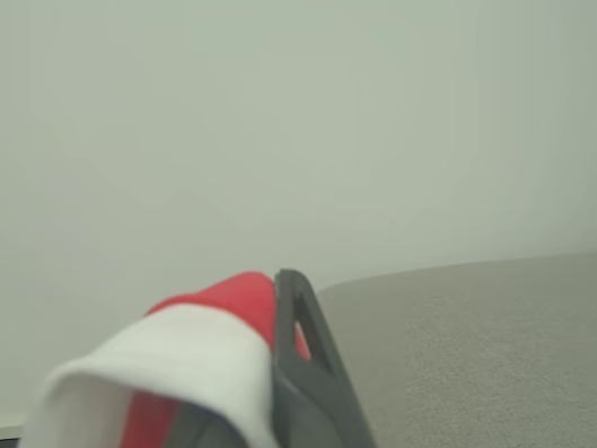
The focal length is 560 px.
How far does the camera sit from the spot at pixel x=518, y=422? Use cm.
~40.4 cm
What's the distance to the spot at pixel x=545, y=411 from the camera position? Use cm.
~41.2 cm
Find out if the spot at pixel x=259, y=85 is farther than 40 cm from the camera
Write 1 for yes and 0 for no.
1
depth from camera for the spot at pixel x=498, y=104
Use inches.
~28.7 in
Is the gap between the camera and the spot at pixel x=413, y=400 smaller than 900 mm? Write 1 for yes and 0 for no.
1
